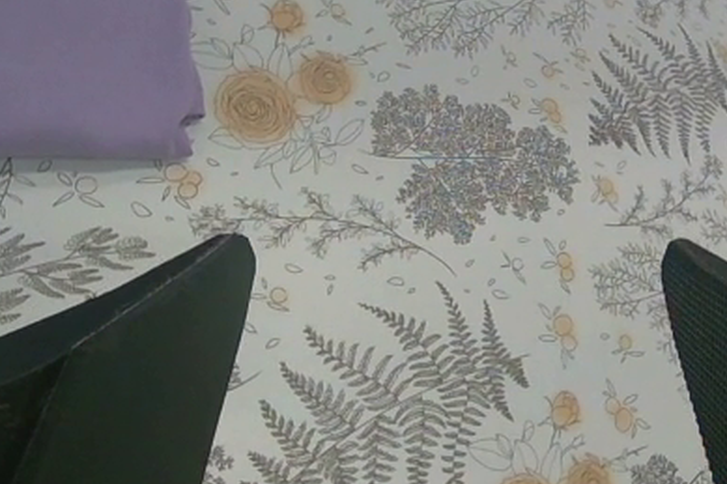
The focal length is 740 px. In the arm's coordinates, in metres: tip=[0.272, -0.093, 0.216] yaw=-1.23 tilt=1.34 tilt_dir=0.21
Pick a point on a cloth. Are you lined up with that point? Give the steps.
Cloth: pixel (34, 36)
Spot straight below the gripper: (228, 376)
Gap right in the image: about -0.104 m
Gap up in the image: about 0.135 m
Image right, in the arm's axes = (cos(yaw), sin(yaw)) = (cos(-1.23), sin(-1.23)) = (0.334, -0.942)
Image up, in the arm's axes = (-sin(yaw), cos(yaw)) = (0.942, 0.334)
Move = gap right * image right + gap up * image up = -0.104 * (0.334, -0.942) + 0.135 * (0.942, 0.334) = (0.092, 0.143) m
New position = tip + move = (0.272, -0.093) + (0.092, 0.143) = (0.364, 0.050) m
Distance to move = sqrt(0.092^2 + 0.143^2) = 0.170 m
Lined up (within 0.02 m)? 0.170 >= 0.02, so no
